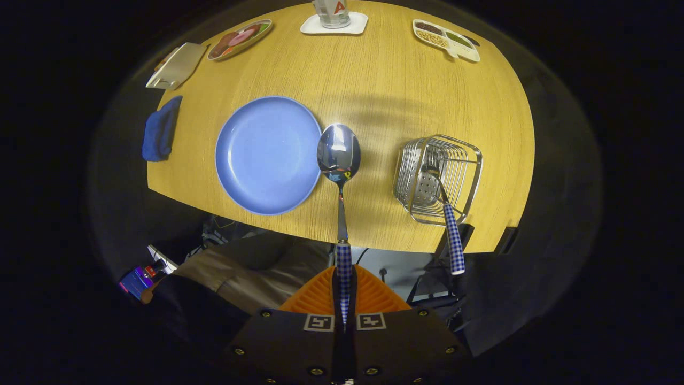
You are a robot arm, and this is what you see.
Query: Find the distance between the spoon located at (x=339, y=155) and the camera.
Result: 15.3 cm.
Query: Report the depth value at the fork located at (x=448, y=219).
Result: 16.7 cm.
Query: How far does the camera sit from the blue plate located at (x=267, y=155)?
Result: 26.3 cm.
Query: How much is the distance from the blue plate located at (x=267, y=155) to the surface at (x=382, y=254)?
Result: 99.9 cm.
Query: Which one is more distant from the lens: the surface at (x=354, y=178) or the surface at (x=382, y=254)?
Result: The surface at (x=382, y=254).
Query: how far away is the surface at (x=459, y=90) from the camera in this shot
Result: 21.0 cm.
Query: From the spoon located at (x=339, y=155), how far is the fork located at (x=448, y=219)?
Result: 13.8 cm.
Query: What's the distance to the surface at (x=429, y=200) from the camera position?
Result: 26.6 cm.
